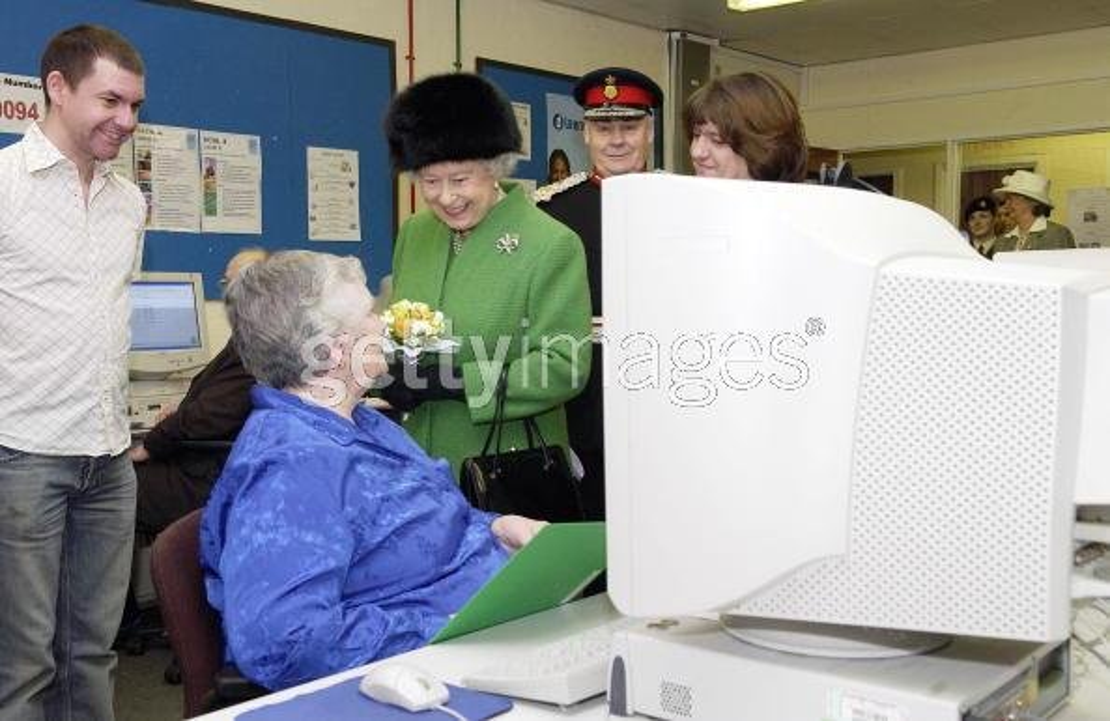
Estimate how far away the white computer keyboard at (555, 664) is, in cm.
118.3
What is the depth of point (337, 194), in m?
4.63
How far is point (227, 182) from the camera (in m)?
4.24
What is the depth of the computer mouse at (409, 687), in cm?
115.0
